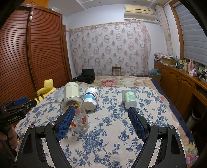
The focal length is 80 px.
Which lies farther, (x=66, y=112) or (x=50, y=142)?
(x=66, y=112)

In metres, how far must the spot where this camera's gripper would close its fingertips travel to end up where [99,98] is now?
0.26

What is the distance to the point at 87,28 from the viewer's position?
1.77m

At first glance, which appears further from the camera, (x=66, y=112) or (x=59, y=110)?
(x=59, y=110)

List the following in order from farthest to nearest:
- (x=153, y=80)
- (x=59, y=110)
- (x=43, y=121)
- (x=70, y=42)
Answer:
1. (x=70, y=42)
2. (x=153, y=80)
3. (x=59, y=110)
4. (x=43, y=121)

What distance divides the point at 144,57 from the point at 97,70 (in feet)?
4.50

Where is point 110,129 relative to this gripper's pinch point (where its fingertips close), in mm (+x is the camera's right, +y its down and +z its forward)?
(27, 99, 92)

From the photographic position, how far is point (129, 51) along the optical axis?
185.5cm

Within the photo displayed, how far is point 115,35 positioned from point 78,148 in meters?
2.22

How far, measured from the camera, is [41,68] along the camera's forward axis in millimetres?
798

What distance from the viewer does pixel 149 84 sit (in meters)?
1.04

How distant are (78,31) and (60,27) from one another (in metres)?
0.98

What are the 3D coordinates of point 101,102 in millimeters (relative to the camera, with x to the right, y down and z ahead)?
(-1, 75, 359)

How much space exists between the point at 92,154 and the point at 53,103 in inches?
13.67

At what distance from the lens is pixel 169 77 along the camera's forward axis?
1.14m

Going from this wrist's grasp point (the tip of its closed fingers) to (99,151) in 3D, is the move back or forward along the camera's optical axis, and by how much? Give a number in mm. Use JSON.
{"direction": "forward", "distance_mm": 23}

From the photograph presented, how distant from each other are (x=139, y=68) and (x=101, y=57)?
3.490 ft

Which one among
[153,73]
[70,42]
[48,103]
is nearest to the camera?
[48,103]

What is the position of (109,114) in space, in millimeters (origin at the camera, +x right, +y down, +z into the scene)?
(30, 107, 283)

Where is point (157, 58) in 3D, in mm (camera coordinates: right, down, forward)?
(1465, -694, 1600)

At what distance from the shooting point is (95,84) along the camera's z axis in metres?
1.26

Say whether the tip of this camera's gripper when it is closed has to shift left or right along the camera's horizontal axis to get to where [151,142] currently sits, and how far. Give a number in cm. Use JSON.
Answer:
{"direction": "right", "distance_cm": 4.0}

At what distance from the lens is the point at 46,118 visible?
268mm

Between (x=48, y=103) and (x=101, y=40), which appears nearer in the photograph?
(x=48, y=103)

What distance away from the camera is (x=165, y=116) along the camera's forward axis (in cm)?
21.1

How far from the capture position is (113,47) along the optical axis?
6.227 ft

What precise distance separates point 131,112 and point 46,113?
0.37 m
